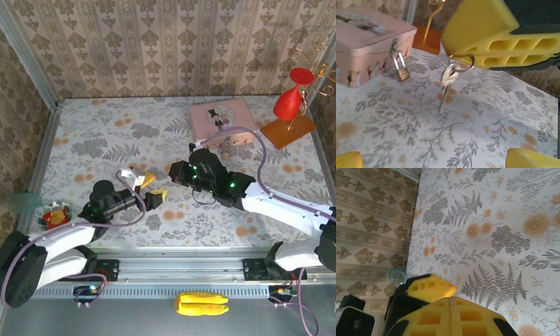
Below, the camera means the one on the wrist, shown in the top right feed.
### Along the approach axis only, how far from the fingertips to the tin near column 348, row 36? A rough figure will do.
To be level with the tin near column 348, row 36, the gripper must still advance 29cm.

### How much left-right adjustment before the fingers are lined up with the tin near column 348, row 36? A rough figure will do.
The sideways correction needed to align the end effector with the tin near column 348, row 36 is 16cm to the left.

